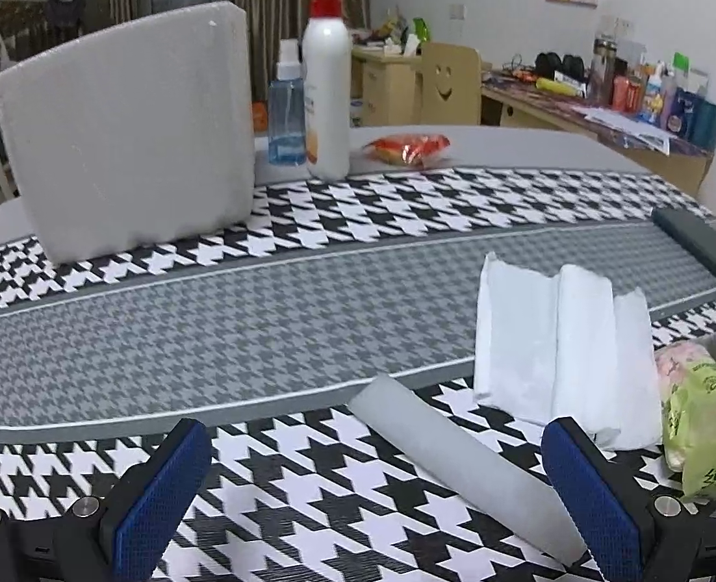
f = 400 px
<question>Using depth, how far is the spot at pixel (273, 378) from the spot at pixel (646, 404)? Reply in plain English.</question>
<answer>Looks like 6.7 inches.</answer>
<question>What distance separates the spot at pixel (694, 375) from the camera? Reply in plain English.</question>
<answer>Approximately 4.9 inches.</answer>
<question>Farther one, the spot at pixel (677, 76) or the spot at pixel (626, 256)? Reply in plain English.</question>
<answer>the spot at pixel (677, 76)</answer>
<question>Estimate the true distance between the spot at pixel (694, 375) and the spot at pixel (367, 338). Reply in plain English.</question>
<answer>That's roughly 6.2 inches.</answer>
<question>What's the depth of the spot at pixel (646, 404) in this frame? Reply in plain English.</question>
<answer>It's about 5.4 inches away.</answer>
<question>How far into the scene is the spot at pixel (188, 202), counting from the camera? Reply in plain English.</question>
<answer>Somewhere near 10.0 inches.</answer>
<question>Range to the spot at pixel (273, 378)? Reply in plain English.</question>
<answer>It's 6.9 inches away.</answer>
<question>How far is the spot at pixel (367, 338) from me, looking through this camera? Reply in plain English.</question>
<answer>About 7.7 inches from the camera.</answer>
